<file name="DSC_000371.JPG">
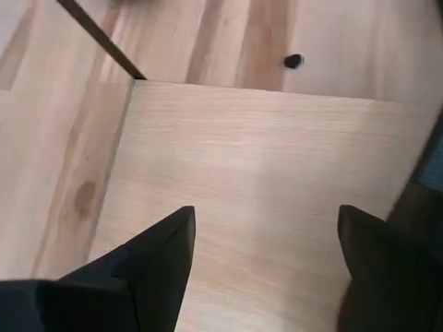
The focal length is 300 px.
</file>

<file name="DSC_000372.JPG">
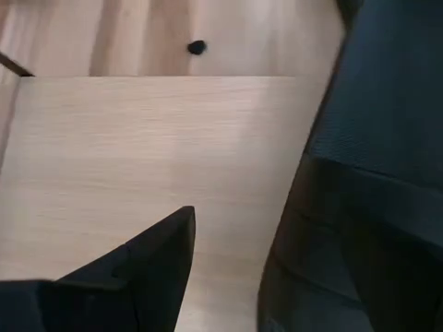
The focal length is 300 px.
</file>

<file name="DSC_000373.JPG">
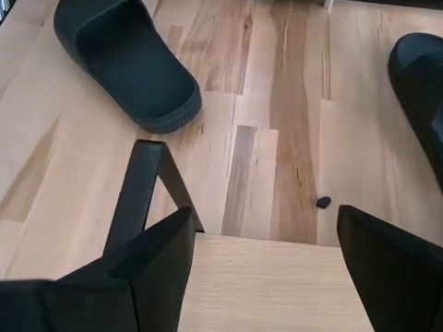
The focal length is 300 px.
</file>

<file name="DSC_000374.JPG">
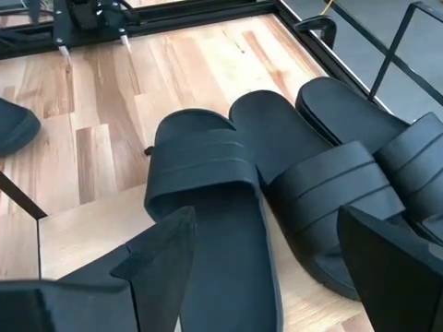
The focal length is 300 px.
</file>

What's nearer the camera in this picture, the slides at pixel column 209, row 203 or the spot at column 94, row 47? The slides at pixel column 209, row 203
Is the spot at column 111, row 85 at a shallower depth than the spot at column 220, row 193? No
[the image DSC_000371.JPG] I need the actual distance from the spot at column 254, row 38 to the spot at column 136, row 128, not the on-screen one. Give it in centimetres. About 13.3 centimeters
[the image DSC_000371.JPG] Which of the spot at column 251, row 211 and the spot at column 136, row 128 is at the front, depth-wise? The spot at column 251, row 211
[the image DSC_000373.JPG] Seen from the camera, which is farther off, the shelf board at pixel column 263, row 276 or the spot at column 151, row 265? The shelf board at pixel column 263, row 276
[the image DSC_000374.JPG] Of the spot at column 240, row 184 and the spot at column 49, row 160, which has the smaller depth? The spot at column 240, row 184
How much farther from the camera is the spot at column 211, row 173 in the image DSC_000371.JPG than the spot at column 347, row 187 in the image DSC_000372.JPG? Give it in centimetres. 8.8 centimeters
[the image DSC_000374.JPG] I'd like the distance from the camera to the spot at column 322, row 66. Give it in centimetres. About 51.1 centimeters
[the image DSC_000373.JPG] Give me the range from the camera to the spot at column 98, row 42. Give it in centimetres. About 32.4 centimeters
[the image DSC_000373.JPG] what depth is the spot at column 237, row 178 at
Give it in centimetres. About 29.5 centimeters
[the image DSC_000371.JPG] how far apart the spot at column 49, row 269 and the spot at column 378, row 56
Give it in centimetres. About 32.6 centimeters
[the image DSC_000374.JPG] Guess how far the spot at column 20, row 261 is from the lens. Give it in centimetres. About 32.1 centimeters
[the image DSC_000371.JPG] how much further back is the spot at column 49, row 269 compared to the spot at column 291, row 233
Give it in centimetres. About 8.1 centimeters
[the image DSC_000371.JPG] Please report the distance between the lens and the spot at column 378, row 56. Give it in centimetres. About 23.3 centimeters
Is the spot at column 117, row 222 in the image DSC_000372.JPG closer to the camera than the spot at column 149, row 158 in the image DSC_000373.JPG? No
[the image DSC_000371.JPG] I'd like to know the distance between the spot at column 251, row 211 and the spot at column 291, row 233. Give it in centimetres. About 2.8 centimeters
